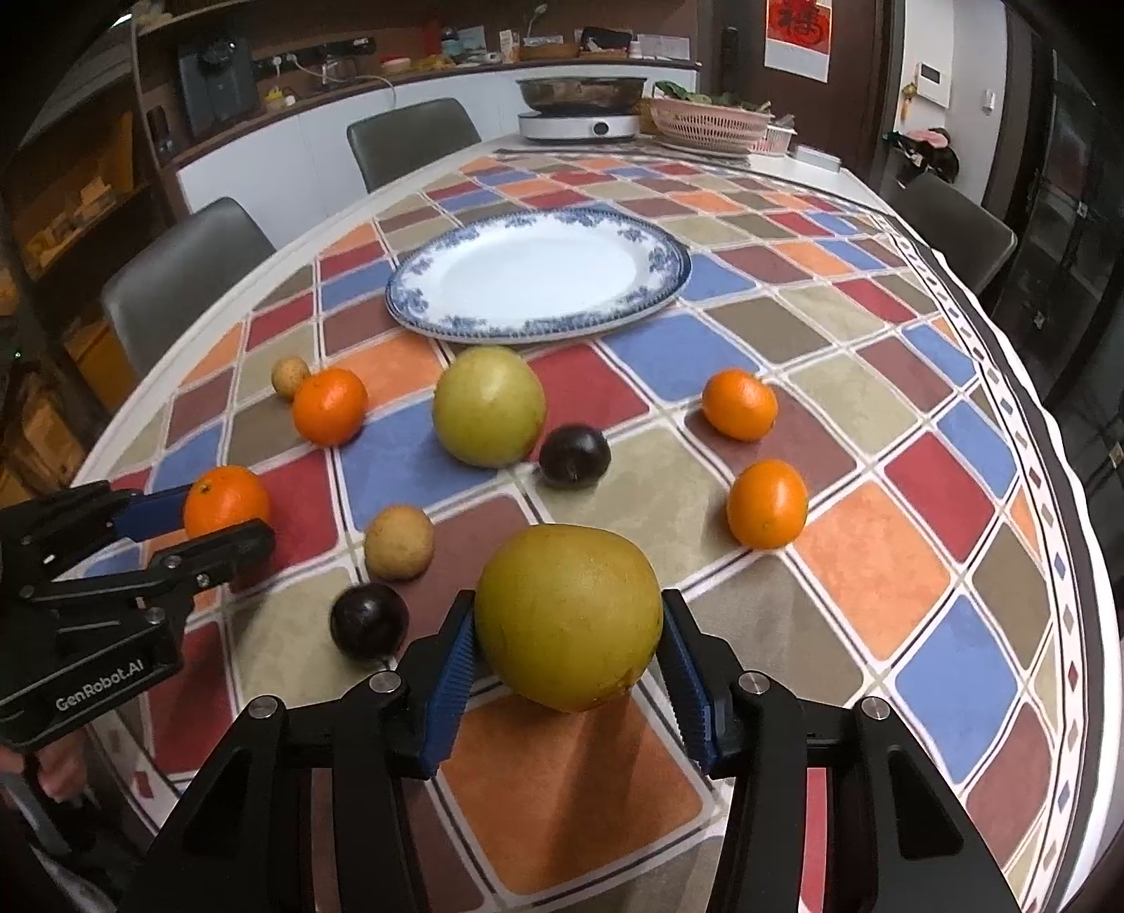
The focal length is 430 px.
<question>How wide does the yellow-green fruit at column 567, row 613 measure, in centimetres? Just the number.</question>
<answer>4.5</answer>
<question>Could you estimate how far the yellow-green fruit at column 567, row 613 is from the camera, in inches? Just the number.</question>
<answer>3.5</answer>
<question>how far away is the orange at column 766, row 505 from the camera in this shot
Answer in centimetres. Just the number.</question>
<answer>14.0</answer>
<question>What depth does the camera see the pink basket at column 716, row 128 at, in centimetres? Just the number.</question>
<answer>51.2</answer>
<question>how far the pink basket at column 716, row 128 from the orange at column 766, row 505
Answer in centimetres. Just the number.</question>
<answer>73.2</answer>
